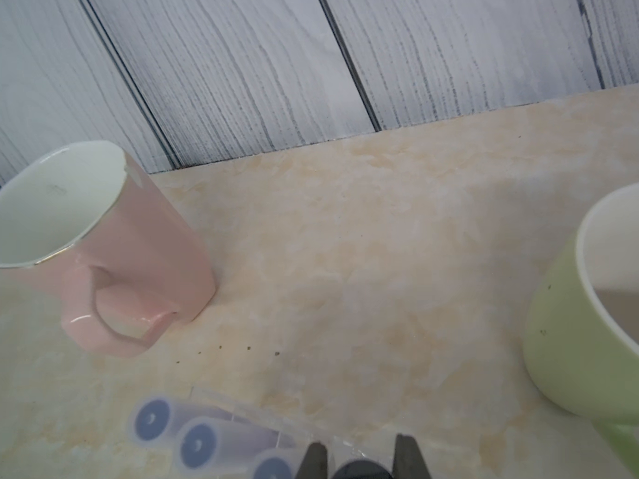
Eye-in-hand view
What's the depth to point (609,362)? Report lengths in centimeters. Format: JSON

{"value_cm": 10}

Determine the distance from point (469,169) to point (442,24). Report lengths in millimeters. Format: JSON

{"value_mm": 115}

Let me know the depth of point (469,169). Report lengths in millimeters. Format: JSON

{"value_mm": 268}

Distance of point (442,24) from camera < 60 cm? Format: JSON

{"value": true}

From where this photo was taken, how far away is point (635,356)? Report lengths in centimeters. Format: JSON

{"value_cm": 9}

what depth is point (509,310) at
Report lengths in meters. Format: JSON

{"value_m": 0.20}

